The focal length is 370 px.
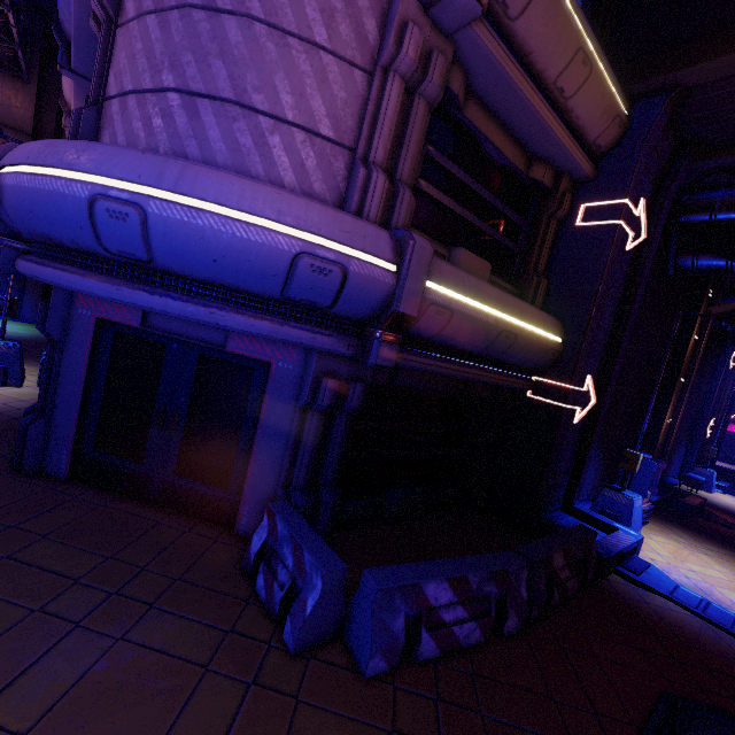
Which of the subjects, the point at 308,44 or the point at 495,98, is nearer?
the point at 308,44

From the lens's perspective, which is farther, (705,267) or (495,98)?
(705,267)

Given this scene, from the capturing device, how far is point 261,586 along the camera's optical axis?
14.4ft

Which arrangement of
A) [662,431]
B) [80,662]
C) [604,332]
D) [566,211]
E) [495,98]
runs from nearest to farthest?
[80,662]
[495,98]
[566,211]
[604,332]
[662,431]

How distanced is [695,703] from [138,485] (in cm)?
788

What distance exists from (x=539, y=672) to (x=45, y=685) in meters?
4.90

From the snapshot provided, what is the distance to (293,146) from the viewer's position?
185 inches

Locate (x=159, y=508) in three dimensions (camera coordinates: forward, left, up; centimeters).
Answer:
(564, 320, -216)

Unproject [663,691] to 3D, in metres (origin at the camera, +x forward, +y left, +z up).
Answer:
(4.45, -3.58, -3.92)

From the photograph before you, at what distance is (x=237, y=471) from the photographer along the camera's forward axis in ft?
18.1

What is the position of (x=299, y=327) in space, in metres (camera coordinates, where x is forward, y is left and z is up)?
(4.46, 0.83, 0.48)

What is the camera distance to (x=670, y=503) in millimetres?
12844

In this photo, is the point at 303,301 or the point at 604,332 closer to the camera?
the point at 303,301

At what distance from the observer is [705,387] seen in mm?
18797

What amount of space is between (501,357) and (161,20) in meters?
7.06

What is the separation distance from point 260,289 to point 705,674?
25.3ft

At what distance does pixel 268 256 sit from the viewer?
12.8ft

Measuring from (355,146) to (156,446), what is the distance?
17.2ft

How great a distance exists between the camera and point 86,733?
2713mm

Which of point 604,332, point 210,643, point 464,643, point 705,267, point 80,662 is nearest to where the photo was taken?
point 80,662

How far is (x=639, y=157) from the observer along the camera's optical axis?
7227mm

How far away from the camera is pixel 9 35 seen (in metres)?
12.3

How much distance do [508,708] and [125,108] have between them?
333 inches
